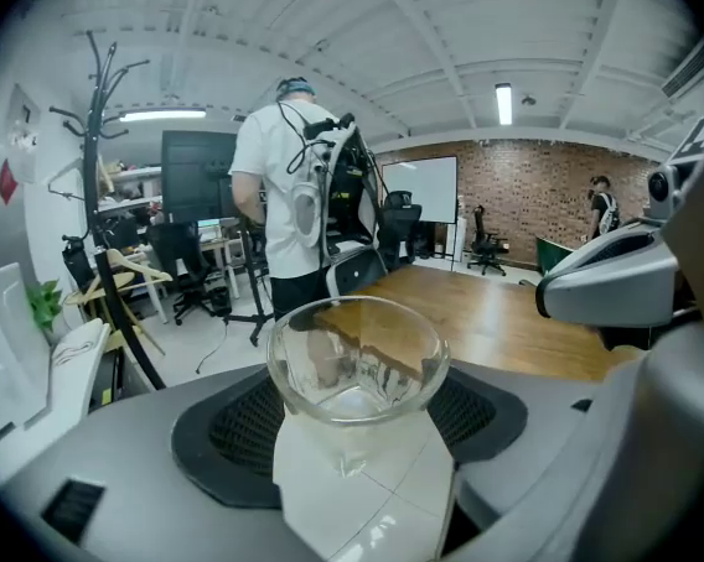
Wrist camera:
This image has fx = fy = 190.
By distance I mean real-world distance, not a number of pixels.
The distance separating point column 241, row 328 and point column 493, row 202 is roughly 4.5 meters.
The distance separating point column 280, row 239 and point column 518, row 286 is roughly 0.9 meters.
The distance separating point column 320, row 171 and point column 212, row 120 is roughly 3.5 meters.
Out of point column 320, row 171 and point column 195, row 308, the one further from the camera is point column 195, row 308.
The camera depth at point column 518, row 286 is 0.6 meters.
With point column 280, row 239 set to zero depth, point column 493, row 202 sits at 2.4 meters.
